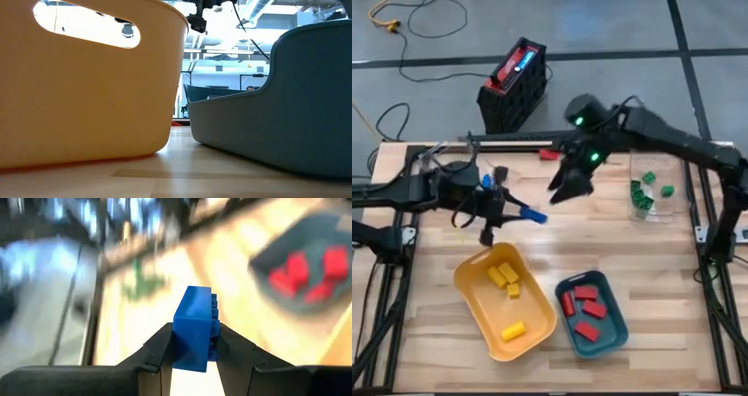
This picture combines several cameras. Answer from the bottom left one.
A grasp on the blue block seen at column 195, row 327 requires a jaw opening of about 23 millimeters.
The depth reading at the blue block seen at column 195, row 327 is 90 millimeters.
